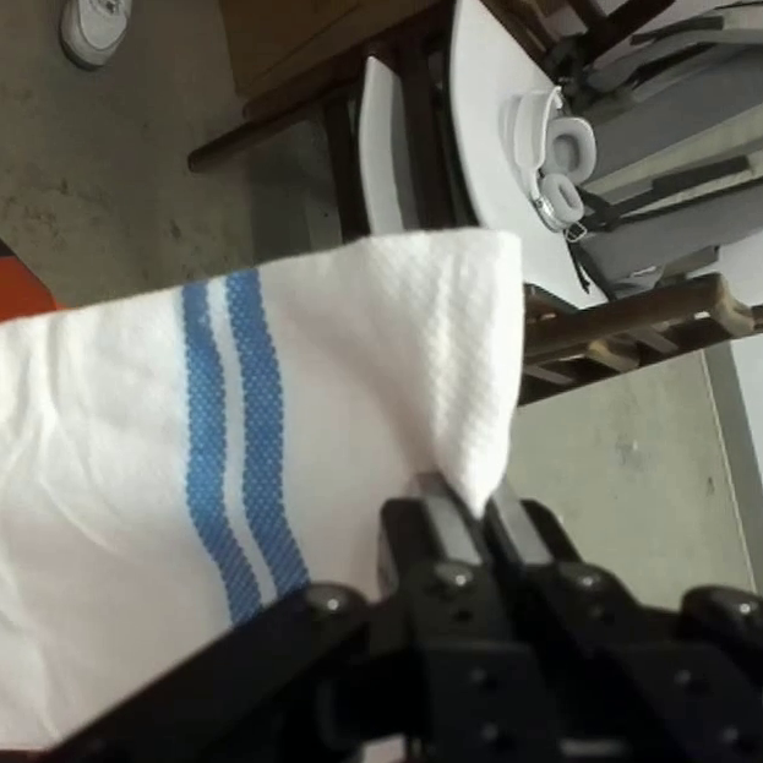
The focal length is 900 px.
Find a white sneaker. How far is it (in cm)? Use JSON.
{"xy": [87, 34], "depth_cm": 144.5}
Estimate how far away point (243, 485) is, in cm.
19.7
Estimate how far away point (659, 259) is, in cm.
153.7
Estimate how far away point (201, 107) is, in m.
1.69
